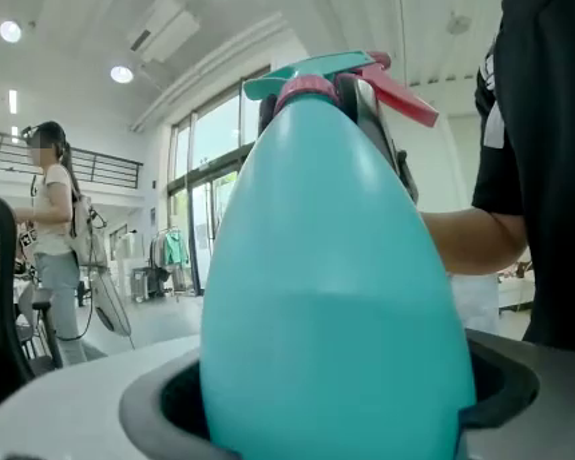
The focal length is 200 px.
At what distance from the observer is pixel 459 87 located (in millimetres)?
1712

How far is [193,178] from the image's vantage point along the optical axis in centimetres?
448.8

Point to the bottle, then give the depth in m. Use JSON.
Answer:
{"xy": [336, 332], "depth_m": 0.053}

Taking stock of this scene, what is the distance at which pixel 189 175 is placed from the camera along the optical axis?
14.847 feet

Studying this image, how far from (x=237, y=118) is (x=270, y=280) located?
183.93 inches

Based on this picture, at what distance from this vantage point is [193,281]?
14.822 feet

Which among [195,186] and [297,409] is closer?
[297,409]

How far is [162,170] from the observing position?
4.736 meters

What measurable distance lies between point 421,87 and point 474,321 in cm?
291.1

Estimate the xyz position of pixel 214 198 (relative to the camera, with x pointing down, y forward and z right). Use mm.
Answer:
(-655, 4298, -1545)

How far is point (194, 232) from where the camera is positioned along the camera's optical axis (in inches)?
179.17

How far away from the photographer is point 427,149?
79.00 inches

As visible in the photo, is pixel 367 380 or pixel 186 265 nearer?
pixel 367 380

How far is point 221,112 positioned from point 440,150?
4.398 meters

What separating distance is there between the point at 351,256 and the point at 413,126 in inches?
113.13

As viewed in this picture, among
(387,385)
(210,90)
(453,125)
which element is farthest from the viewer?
(210,90)

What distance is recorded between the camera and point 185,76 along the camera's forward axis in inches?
145.81

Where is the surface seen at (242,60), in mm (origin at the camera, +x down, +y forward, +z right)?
(-3392, 3499, -1082)
